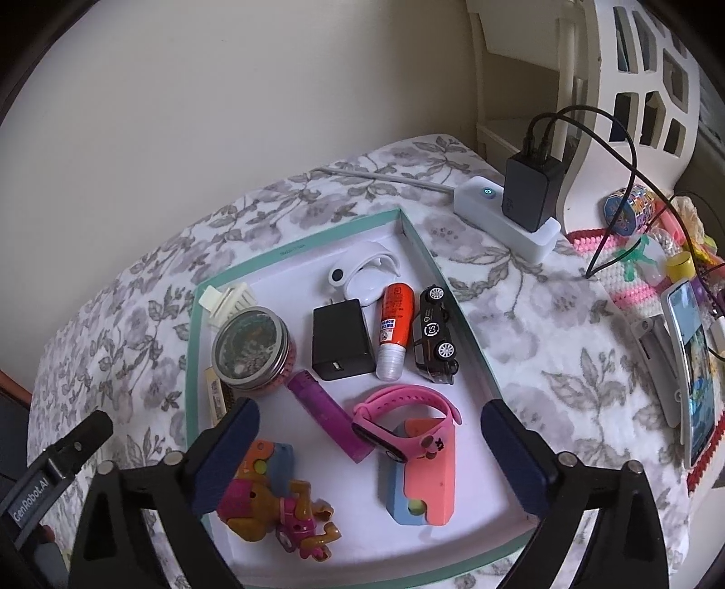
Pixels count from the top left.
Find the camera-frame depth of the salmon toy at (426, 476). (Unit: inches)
5.7 in

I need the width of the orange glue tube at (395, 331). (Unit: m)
0.023 m

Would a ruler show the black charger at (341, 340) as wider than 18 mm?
yes

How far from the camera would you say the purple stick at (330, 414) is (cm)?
18.6 cm

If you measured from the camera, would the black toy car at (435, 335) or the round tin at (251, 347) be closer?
the black toy car

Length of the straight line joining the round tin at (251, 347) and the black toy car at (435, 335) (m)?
0.140 m

